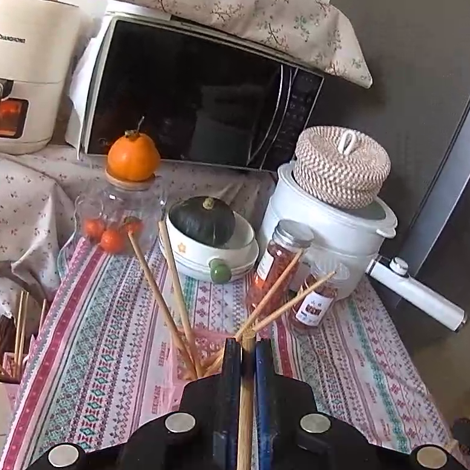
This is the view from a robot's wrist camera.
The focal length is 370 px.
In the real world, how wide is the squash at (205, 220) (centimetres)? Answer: 10.8 centimetres.
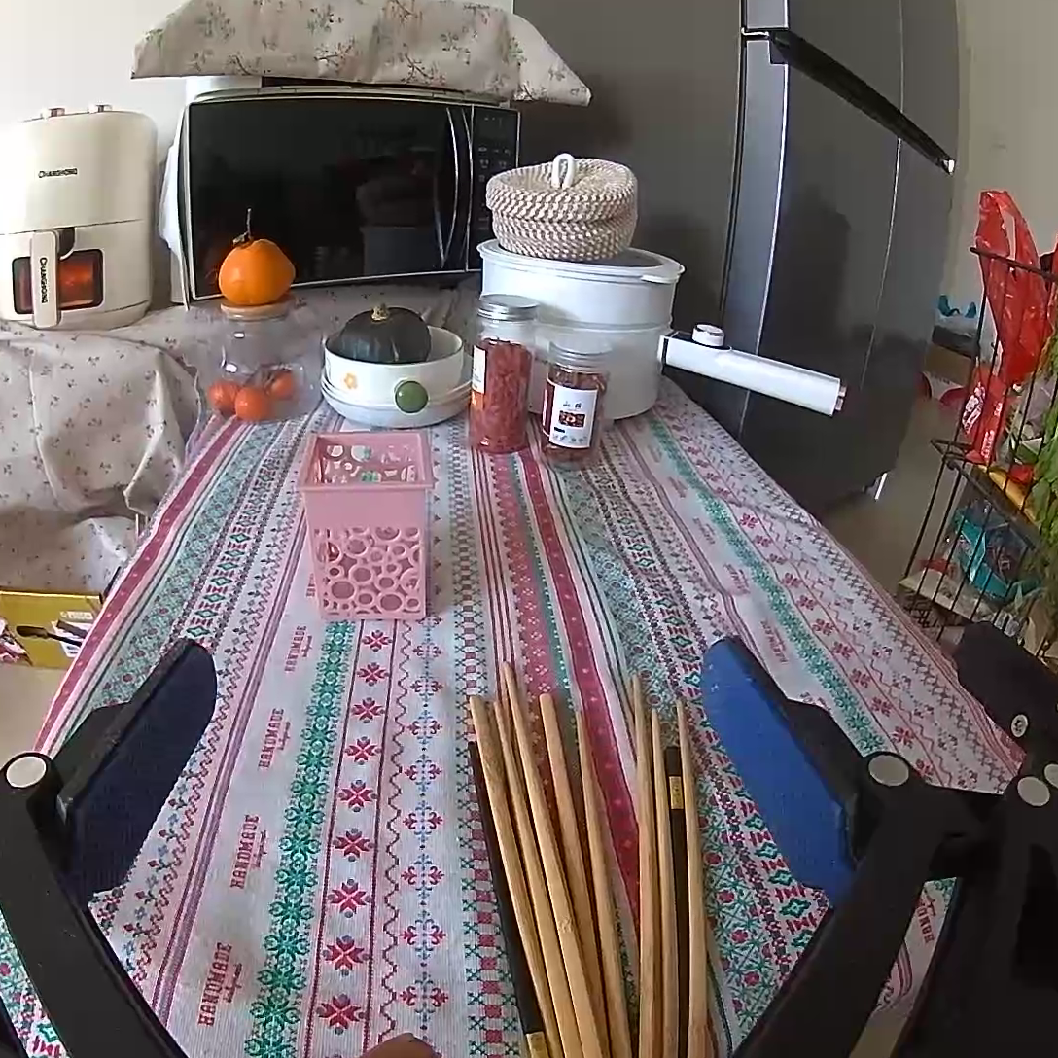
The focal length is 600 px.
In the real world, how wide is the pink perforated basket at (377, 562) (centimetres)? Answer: 7.2 centimetres.
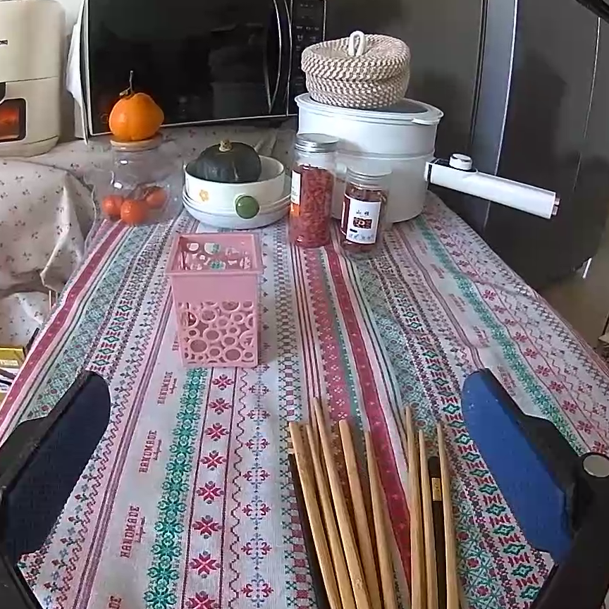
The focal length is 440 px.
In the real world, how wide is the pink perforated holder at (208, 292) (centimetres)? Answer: 7.1 centimetres.
